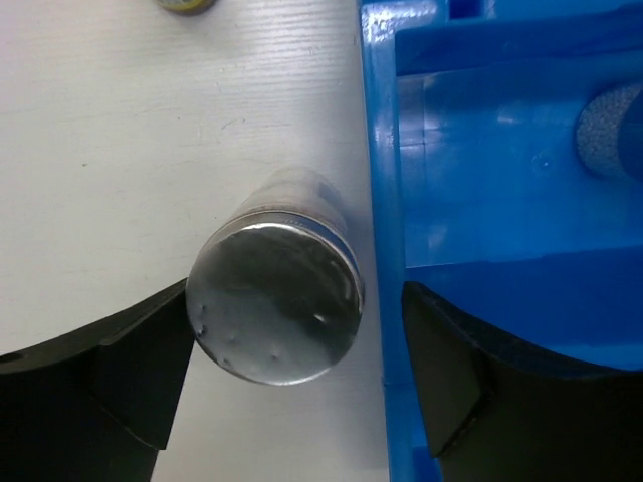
* **the shaker at (276, 306) → the bin at (381, 151) length:** 70 millimetres
* **the table at (152, 151) or the bin at (381, 151) in front:** the bin
* **the shaker at (276, 306) observed depth:** 124 millimetres
* **pixel (418, 233) camera depth:** 267 millimetres
